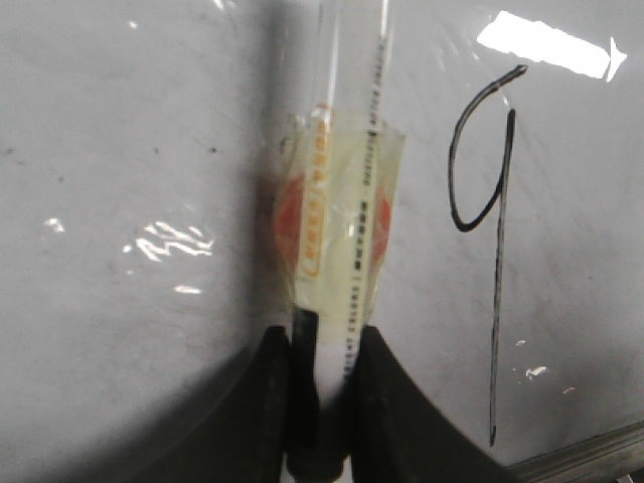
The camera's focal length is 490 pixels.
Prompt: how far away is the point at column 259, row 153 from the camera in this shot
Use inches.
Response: 4.6

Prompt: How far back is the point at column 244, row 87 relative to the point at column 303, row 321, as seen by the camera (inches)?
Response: 0.8

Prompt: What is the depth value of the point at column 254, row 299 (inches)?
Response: 4.7

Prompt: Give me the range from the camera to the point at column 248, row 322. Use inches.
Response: 4.7

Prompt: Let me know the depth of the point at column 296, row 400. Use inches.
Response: 3.7

